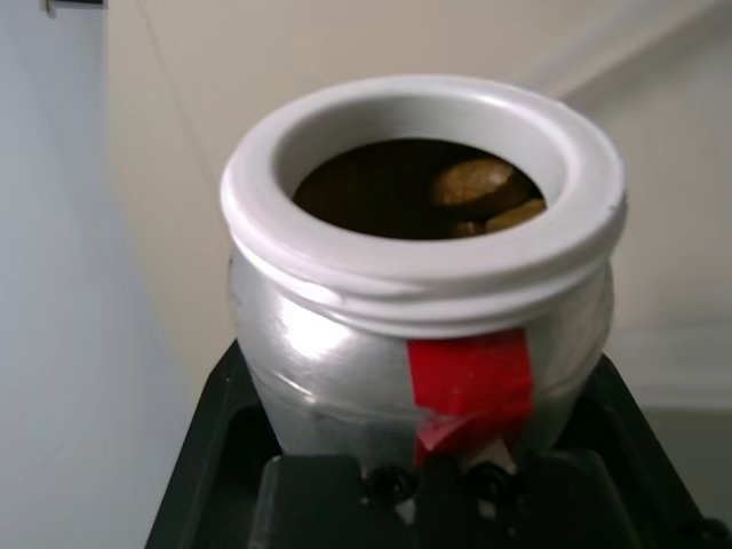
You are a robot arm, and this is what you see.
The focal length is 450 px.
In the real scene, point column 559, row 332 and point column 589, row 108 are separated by 5 inches, point to point.
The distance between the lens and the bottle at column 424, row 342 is 2 inches.
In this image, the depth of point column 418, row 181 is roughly 3 inches.
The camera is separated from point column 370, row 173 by 3 inches.
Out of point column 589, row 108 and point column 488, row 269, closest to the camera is point column 488, row 269.
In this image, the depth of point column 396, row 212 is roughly 3 inches.
